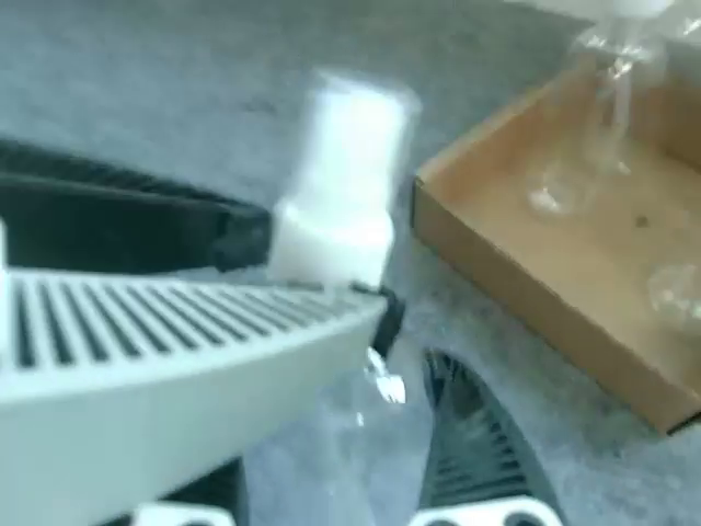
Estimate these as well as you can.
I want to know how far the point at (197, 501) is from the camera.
0.075 m
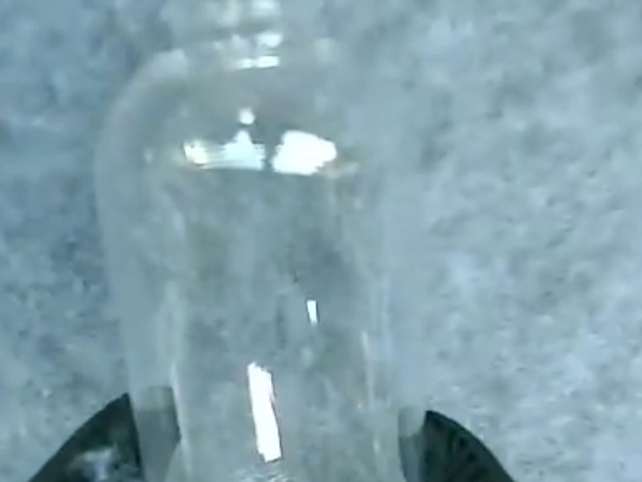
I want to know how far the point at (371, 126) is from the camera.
0.109 m
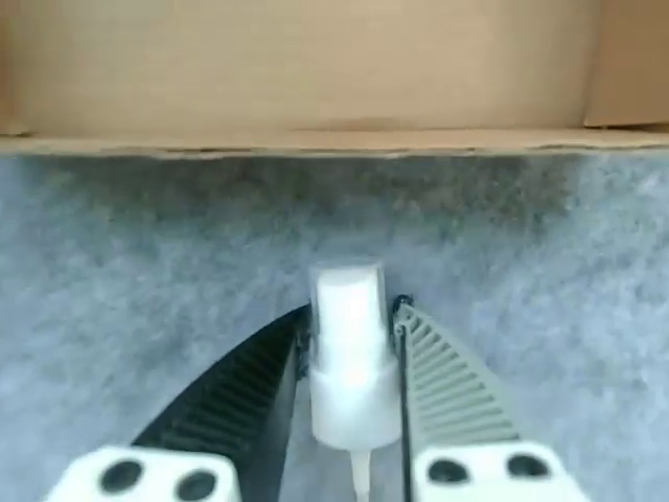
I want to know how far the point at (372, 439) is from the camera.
0.117 m
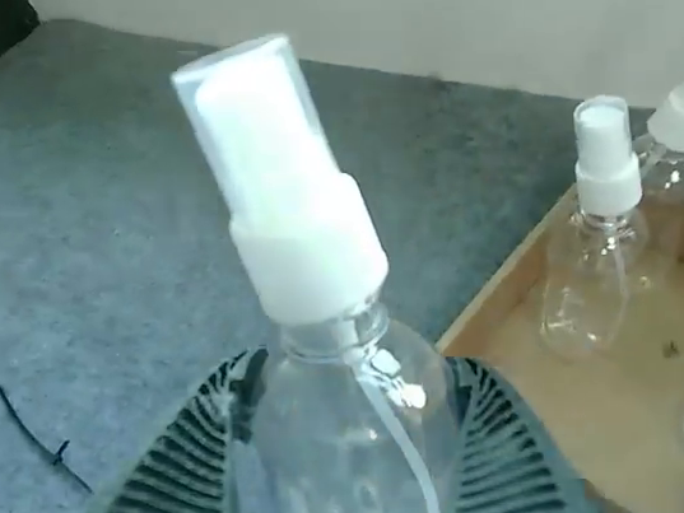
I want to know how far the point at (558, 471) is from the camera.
0.082 m
